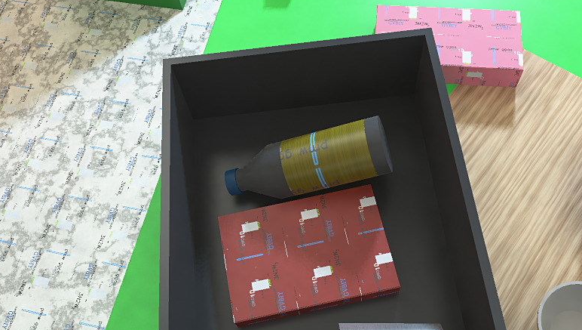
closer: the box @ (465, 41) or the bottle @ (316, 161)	the bottle
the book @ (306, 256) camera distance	0.66 m
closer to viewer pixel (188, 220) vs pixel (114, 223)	pixel (188, 220)
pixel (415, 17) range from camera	0.79 m
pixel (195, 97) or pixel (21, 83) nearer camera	pixel (195, 97)
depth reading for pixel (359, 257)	0.66 m
